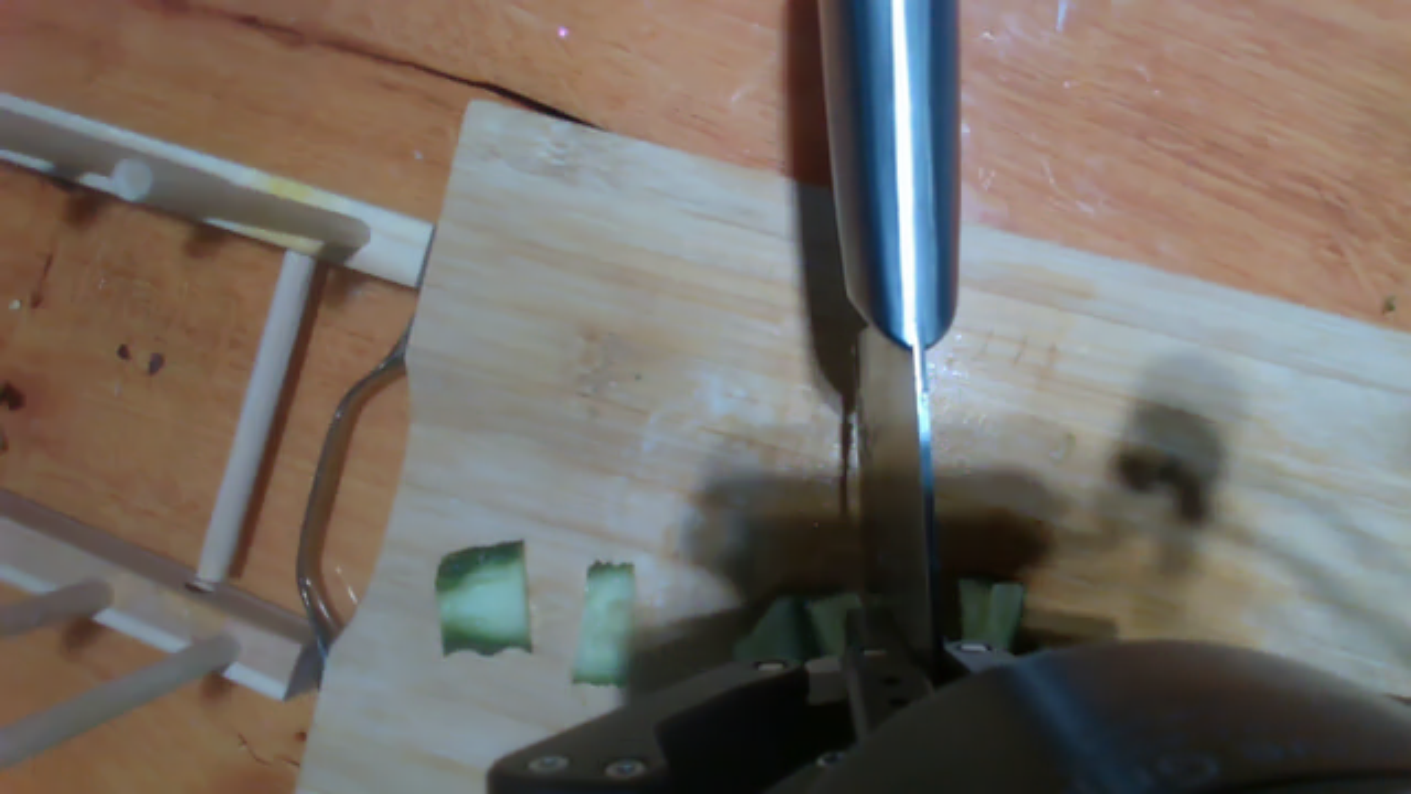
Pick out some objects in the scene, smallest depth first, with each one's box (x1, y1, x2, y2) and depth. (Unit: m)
green cucumber piece: [959, 580, 1025, 651], 0.261 m
green cucumber piece: [807, 593, 862, 657], 0.271 m
green cucumber piece: [734, 596, 818, 662], 0.273 m
wooden cutting board: [300, 104, 1411, 794], 0.280 m
green cucumber piece: [571, 562, 635, 686], 0.280 m
green cucumber piece: [434, 540, 531, 655], 0.284 m

